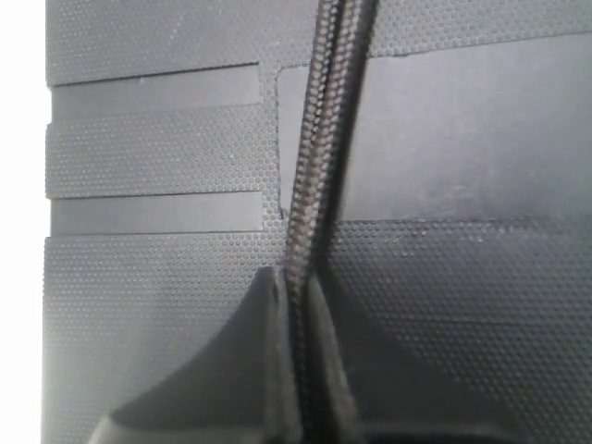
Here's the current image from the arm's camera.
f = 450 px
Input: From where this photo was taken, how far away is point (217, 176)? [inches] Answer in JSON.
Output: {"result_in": 5.1}
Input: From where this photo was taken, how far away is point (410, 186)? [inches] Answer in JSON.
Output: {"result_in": 4.7}
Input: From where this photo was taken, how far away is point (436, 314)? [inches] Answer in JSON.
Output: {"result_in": 4.6}
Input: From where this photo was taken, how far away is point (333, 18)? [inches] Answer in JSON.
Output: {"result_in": 4.8}
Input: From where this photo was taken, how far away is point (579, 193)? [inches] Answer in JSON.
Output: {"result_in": 4.3}
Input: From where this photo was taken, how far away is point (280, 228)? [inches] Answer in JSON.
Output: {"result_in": 5.0}
